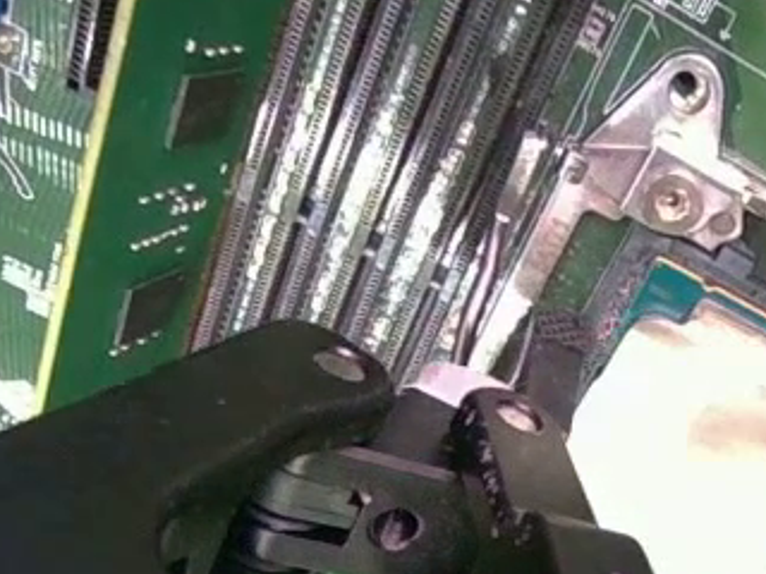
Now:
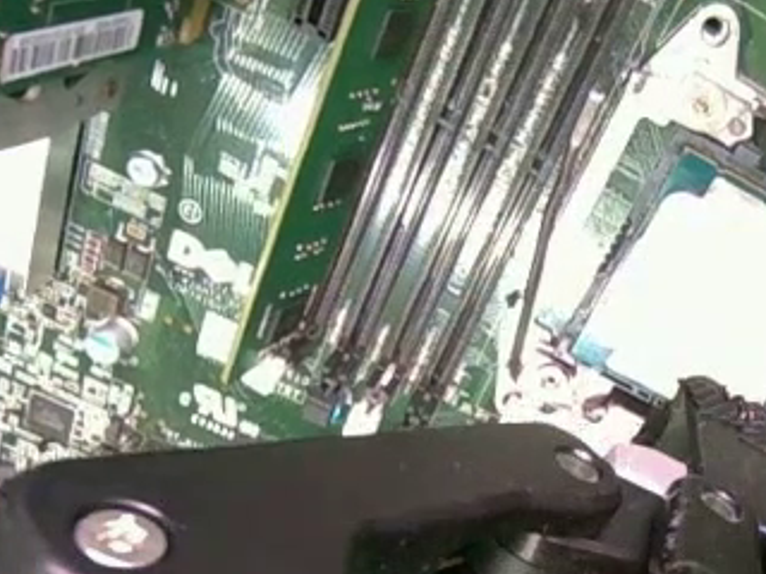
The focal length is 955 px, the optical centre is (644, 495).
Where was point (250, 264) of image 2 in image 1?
hidden
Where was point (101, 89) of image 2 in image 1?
out of view
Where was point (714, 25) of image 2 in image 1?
[686, 82]
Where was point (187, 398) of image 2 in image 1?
hidden
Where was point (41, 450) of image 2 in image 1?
out of view
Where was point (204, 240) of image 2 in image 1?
out of view
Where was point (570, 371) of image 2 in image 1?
hidden
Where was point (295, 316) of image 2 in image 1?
hidden
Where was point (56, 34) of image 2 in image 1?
out of view
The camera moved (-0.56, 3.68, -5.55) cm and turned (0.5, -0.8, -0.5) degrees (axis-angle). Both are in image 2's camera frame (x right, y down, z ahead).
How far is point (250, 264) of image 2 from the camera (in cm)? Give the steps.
In image 1: hidden, so can't triangulate
Depth by eye: about 21.5 cm
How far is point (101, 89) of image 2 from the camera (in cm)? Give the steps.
In image 1: out of view, so can't triangulate
Depth by eye: about 16.7 cm
